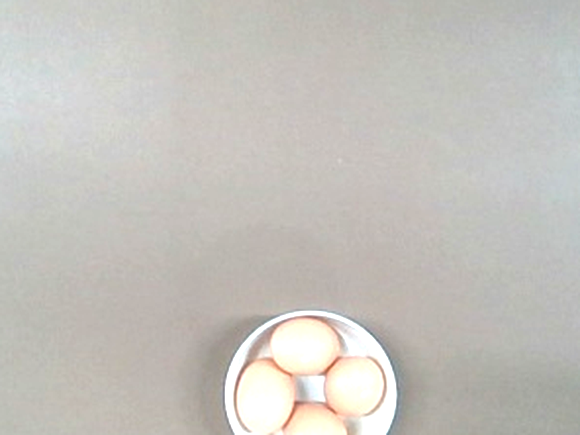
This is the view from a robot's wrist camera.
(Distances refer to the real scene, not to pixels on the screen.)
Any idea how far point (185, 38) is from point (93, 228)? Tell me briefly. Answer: About 0.16 m apart.
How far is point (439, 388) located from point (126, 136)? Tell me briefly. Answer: About 0.30 m.
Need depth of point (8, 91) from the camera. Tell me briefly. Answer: Roughly 0.56 m.
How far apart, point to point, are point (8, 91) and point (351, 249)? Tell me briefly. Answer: Roughly 0.28 m.
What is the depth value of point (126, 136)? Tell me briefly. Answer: 0.56 m, roughly.
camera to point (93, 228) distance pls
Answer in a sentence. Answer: I'd say 0.56 m.
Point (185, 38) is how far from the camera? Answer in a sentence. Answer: It's roughly 0.56 m from the lens.
